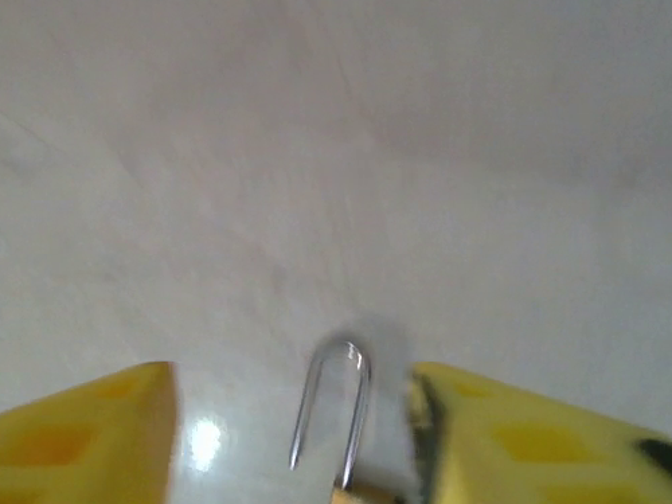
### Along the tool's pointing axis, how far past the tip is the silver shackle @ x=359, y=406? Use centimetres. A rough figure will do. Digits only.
8

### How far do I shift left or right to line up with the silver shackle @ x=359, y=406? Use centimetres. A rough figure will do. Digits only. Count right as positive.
3

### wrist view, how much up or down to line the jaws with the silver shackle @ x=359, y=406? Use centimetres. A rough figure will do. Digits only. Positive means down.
9

